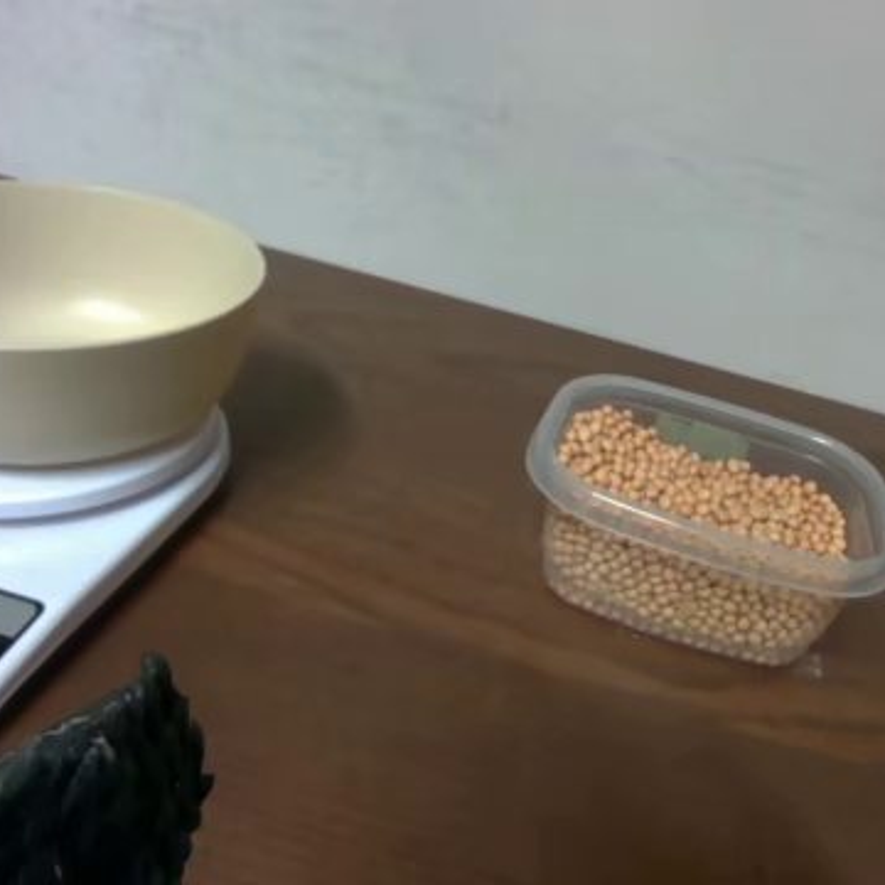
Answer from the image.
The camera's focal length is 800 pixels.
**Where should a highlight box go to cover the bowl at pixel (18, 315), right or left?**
left

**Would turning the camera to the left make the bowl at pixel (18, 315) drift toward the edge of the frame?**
no

